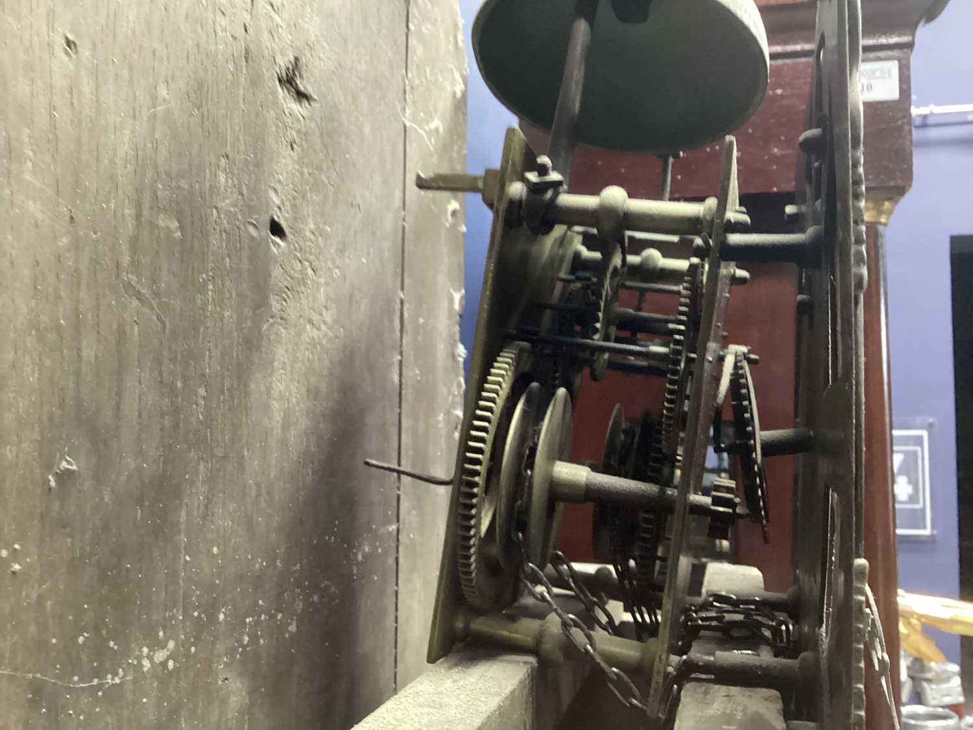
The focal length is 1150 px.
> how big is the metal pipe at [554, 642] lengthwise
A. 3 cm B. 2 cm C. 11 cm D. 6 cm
D
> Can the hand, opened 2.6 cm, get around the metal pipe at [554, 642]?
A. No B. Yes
B
